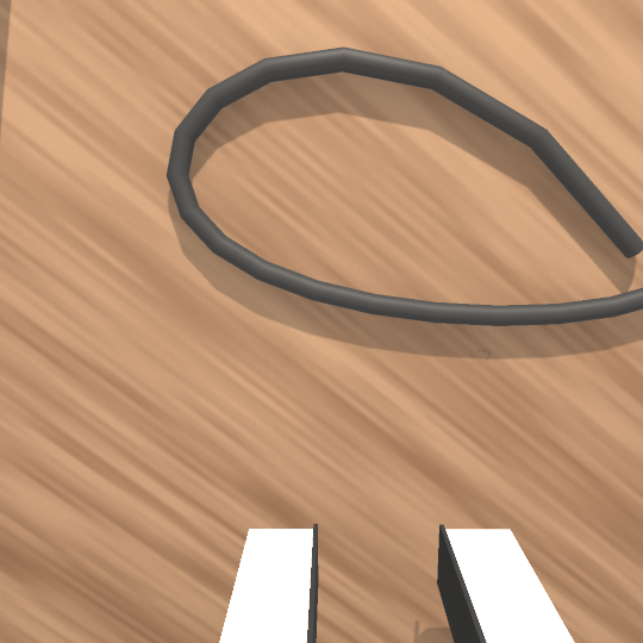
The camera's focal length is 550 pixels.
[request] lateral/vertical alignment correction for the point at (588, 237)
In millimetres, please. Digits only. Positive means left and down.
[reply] [-46, -68]
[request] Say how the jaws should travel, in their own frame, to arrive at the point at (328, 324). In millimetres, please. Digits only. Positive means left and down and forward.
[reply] [+11, -48, +14]
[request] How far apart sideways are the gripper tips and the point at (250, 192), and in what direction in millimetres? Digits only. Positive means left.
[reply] +28
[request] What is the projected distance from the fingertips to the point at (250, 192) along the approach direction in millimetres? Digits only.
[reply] 14
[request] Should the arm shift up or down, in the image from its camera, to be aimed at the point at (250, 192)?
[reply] up
